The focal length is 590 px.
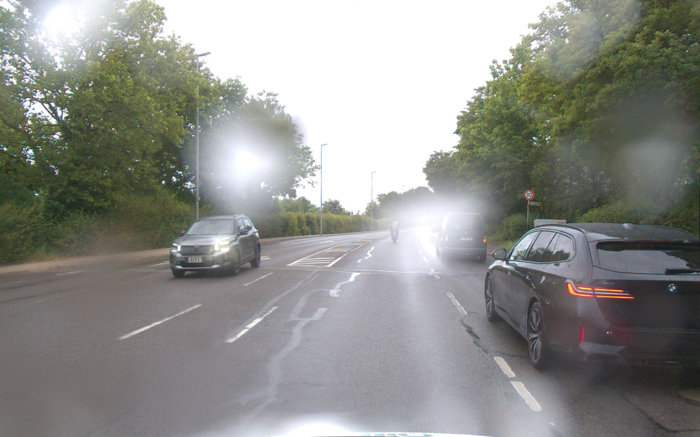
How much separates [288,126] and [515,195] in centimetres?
2472

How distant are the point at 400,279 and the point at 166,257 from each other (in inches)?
548

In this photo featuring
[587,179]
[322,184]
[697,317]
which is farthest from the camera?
[322,184]

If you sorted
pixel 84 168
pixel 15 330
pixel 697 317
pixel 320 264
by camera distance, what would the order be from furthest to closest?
1. pixel 84 168
2. pixel 320 264
3. pixel 15 330
4. pixel 697 317

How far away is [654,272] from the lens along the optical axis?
498 cm

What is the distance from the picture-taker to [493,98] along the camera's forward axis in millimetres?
42616

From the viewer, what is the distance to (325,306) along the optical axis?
10.4m

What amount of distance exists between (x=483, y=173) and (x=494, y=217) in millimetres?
10198

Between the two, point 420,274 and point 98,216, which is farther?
point 98,216

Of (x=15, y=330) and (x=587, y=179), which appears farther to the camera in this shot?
(x=587, y=179)

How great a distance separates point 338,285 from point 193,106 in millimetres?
23907

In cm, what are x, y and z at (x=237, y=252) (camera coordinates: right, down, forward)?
(-317, 97, 1574)

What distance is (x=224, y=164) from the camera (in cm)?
4130

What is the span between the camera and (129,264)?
21.0 meters

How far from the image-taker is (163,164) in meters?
34.8

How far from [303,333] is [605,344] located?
4.10 metres

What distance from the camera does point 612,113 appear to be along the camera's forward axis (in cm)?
1636

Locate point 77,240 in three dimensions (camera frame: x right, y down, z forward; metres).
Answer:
(-11.09, 0.95, 23.50)

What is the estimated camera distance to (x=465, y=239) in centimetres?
2212

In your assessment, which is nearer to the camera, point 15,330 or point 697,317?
point 697,317

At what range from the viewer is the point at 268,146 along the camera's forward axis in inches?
1841

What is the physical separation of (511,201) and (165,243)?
68.1 ft

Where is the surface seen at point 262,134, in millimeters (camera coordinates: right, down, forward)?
(-7806, -6391, 49167)
